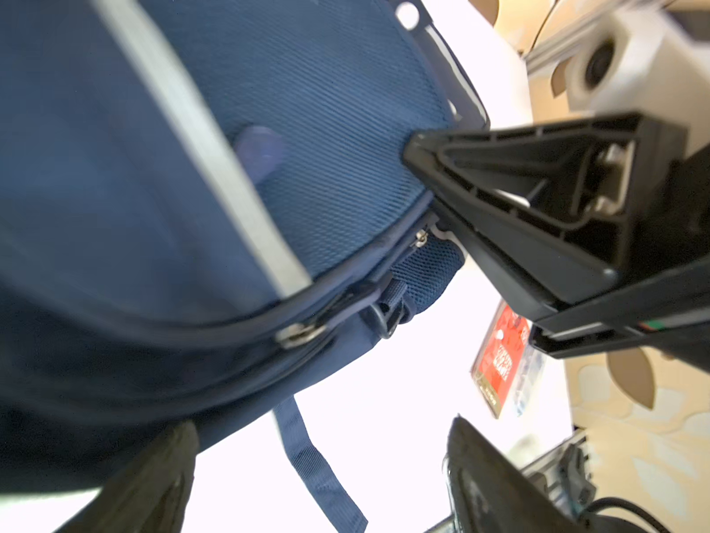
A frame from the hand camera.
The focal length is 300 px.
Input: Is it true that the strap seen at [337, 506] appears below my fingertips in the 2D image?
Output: Yes.
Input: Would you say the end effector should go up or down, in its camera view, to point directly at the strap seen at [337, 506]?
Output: Down.
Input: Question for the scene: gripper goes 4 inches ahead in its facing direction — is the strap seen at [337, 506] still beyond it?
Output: No.
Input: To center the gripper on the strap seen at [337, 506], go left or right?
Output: Right.
